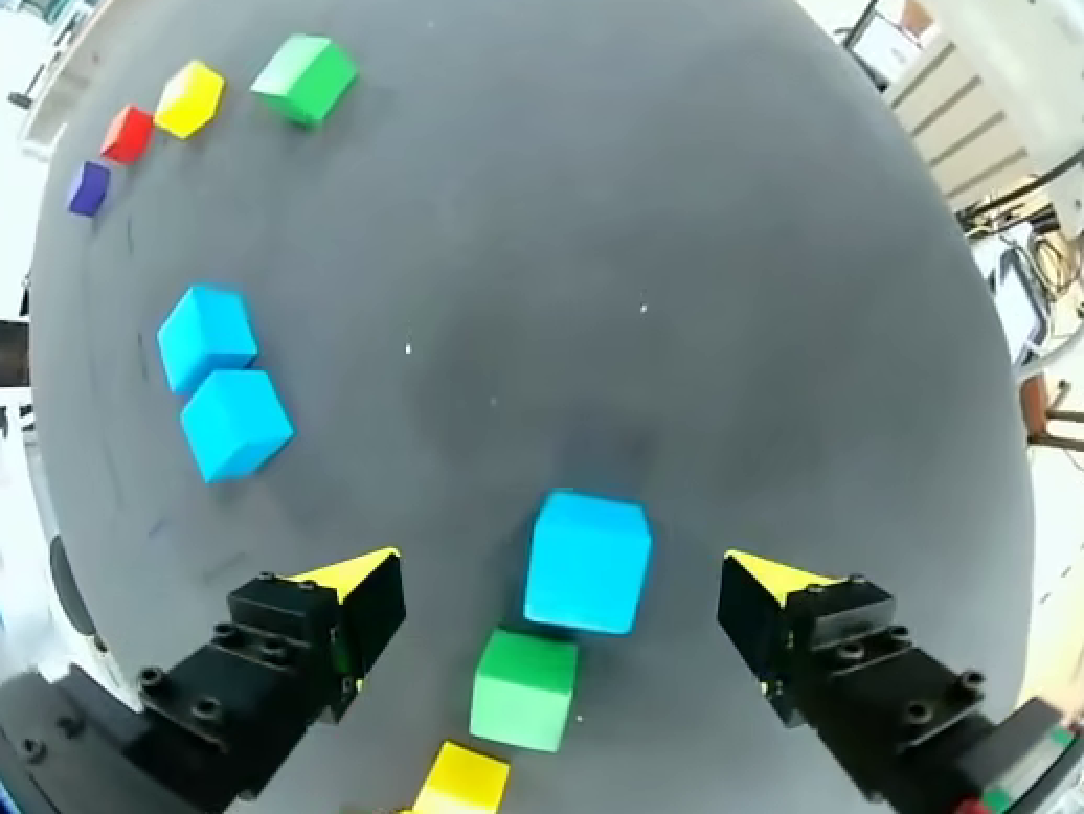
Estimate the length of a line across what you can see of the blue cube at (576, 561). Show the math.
Actual span: about 3.0 cm
Opposite edges: (529, 552), (645, 574)
Apparent span = sqrt((645 - 529)^2 + (574 - 552)^2) = 118 px
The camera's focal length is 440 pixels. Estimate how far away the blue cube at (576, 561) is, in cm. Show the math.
Depth = focal length * actual span / apparent span = 440 * 3.0 / 118 = 11.2 cm
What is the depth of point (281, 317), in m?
0.147
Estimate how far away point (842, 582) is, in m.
0.072
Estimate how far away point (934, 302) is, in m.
0.120
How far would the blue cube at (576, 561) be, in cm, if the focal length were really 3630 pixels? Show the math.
Depth = focal length * actual span / apparent span = 3630 * 3.0 / 118 = 92.3 cm
